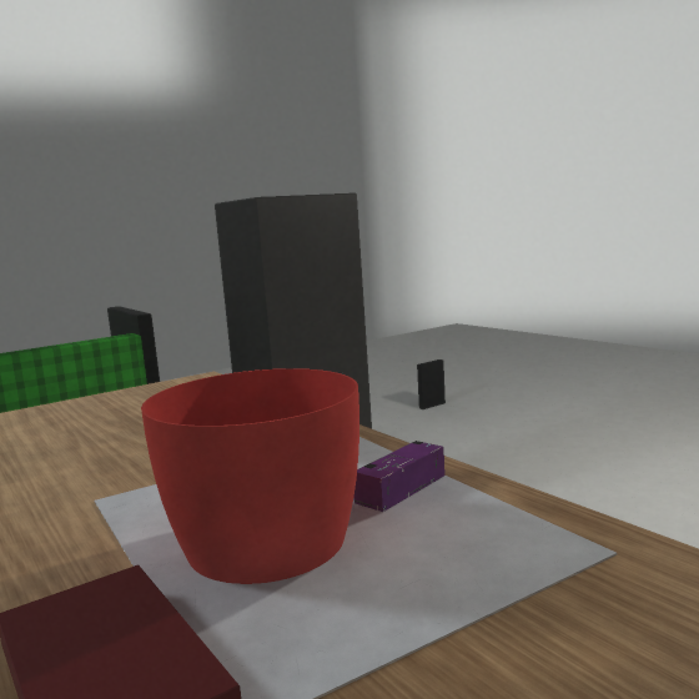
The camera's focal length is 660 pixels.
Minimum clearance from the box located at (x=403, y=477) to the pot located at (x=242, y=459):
2.6 centimetres
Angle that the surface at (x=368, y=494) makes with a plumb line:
0 degrees
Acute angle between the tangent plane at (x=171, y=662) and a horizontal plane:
0 degrees
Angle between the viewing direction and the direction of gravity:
79 degrees
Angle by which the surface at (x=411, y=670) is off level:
0 degrees
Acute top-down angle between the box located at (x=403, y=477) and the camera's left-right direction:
48 degrees
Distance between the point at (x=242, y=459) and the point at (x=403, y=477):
23.4 centimetres
